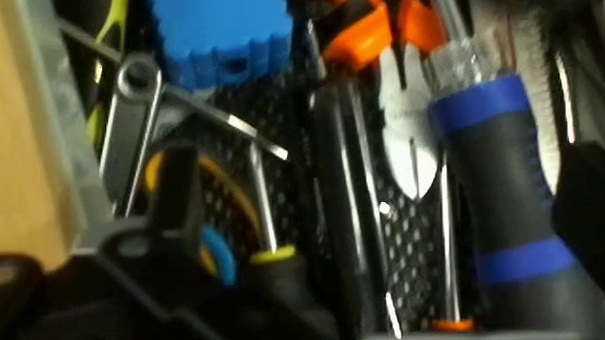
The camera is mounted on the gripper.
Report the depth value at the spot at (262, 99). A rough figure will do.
28 centimeters

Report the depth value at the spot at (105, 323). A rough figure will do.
10 centimeters

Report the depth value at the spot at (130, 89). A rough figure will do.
25 centimeters

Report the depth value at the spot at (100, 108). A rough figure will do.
25 centimeters

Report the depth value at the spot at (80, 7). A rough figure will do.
26 centimeters

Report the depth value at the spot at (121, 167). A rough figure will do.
25 centimeters

